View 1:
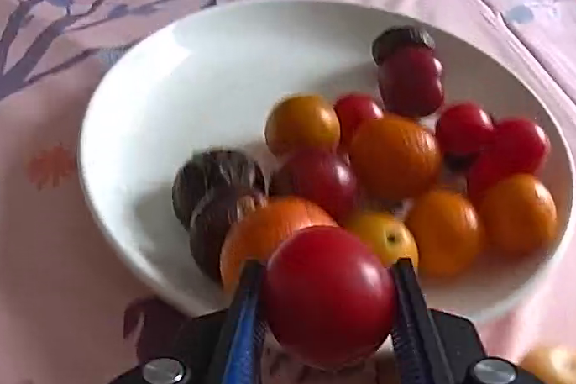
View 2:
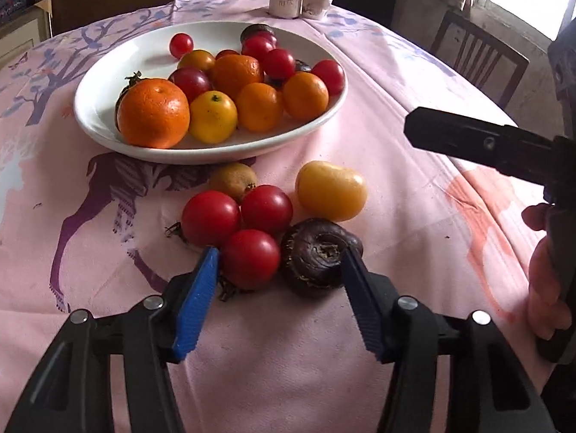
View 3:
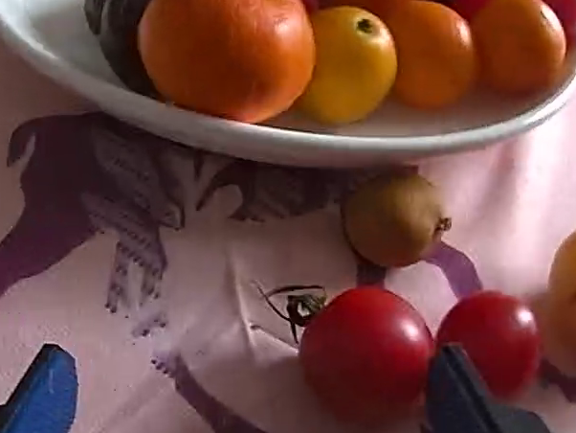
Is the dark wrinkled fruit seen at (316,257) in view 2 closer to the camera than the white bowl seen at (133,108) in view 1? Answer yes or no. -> Yes.
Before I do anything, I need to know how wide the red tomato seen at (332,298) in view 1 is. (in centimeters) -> ~3 cm.
